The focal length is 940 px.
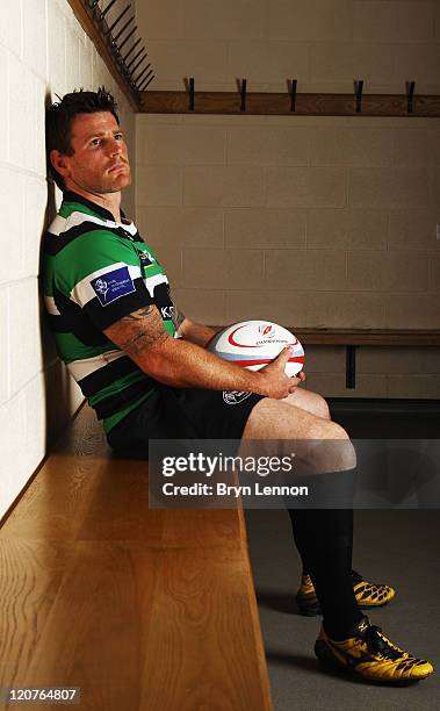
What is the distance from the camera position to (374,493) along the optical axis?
4.47m

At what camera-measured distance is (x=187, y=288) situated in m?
6.27

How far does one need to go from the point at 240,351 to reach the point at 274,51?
4018 millimetres

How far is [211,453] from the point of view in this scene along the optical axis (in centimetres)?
246

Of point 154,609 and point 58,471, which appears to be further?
point 58,471

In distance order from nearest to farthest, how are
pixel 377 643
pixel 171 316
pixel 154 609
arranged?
1. pixel 154 609
2. pixel 377 643
3. pixel 171 316

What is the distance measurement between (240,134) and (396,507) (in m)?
2.99

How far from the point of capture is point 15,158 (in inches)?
83.9

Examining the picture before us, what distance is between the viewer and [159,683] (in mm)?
1288

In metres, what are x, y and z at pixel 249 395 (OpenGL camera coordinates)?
(0.08, -0.10, -2.45)

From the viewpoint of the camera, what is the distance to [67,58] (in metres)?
2.98

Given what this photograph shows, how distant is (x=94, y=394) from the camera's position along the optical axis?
8.32 feet

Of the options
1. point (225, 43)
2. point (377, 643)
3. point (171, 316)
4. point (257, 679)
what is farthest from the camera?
point (225, 43)

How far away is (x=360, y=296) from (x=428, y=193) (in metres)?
0.83

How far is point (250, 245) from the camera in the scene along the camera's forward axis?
20.6 ft

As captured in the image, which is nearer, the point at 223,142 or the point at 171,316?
the point at 171,316

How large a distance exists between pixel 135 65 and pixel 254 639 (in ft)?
17.3

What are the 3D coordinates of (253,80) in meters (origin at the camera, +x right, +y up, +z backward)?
(0.22, 1.82, -6.20)

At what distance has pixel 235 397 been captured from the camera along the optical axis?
244cm

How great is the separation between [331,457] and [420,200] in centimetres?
429

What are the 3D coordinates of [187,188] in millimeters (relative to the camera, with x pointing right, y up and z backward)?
(-216, 1109, -6234)

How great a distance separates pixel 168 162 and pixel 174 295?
0.89 metres

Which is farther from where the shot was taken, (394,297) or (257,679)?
(394,297)
